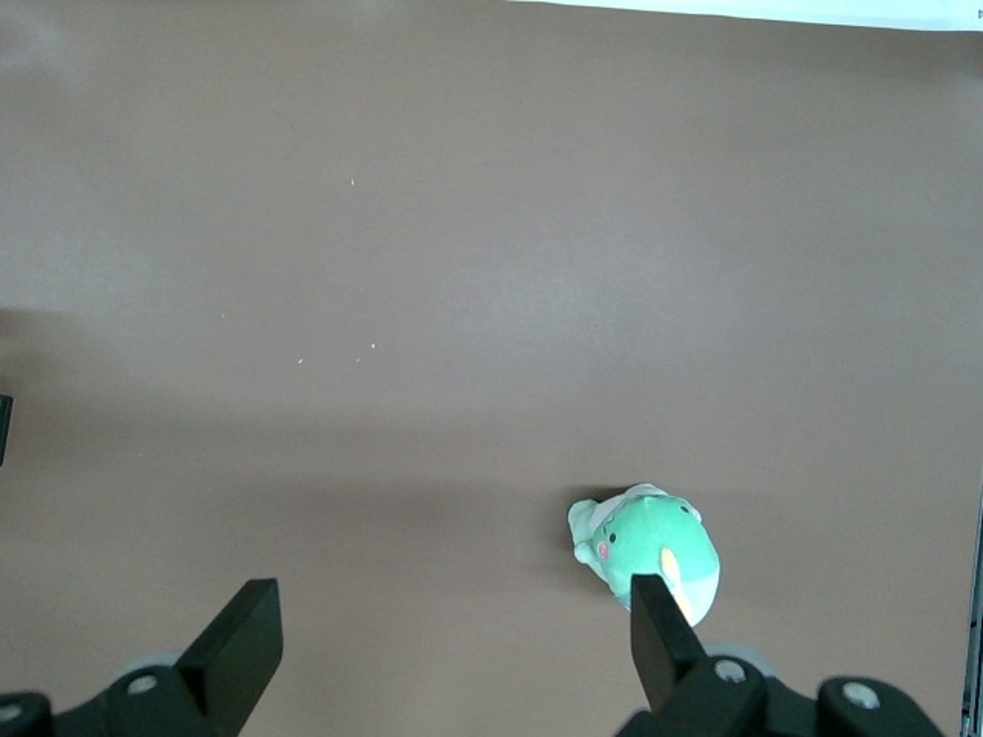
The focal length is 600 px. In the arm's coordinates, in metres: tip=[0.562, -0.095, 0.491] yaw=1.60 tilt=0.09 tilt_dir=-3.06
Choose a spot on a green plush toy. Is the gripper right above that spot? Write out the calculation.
Green plush toy: at (647, 530)
Spot straight below the gripper: (484, 415)
Offset right in the image: about 0.139 m
Offset up in the image: about -0.083 m
Image right, in the arm's axes = (cos(yaw), sin(yaw)) = (cos(1.60), sin(1.60)) = (-0.029, 1.000)
Image up, in the arm's axes = (-sin(yaw), cos(yaw)) = (-1.000, -0.029)
Move = offset right * image right + offset up * image up = 0.139 * (-0.029, 1.000) + (-0.083) * (-1.000, -0.029) = (0.079, 0.141) m
Target = tip + move = (0.562, -0.095) + (0.079, 0.141) = (0.641, 0.046) m
Length of the move = sqrt(0.079^2 + 0.141^2) = 0.162 m
Lined up (within 0.02 m)? 0.162 >= 0.02, so no
